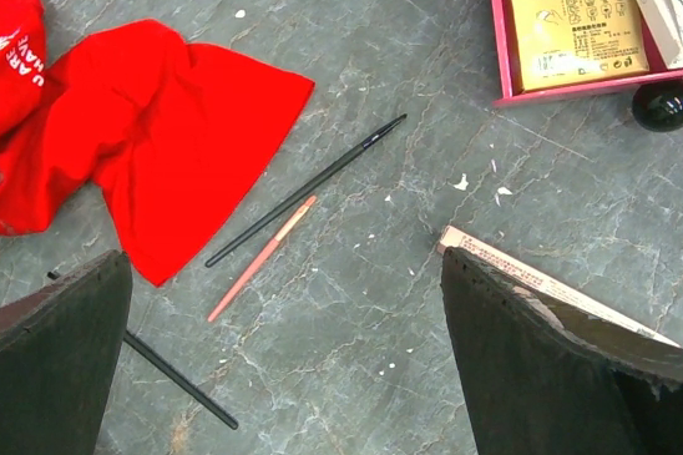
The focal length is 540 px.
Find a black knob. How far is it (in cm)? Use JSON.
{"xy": [664, 104], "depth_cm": 28.0}
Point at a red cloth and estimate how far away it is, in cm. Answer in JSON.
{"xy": [167, 132], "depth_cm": 37.8}
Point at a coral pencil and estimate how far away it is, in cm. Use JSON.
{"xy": [259, 258], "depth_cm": 34.2}
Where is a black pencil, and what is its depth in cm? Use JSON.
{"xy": [304, 195], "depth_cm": 35.1}
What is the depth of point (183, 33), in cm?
40.5
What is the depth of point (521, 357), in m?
0.097
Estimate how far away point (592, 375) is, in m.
0.074
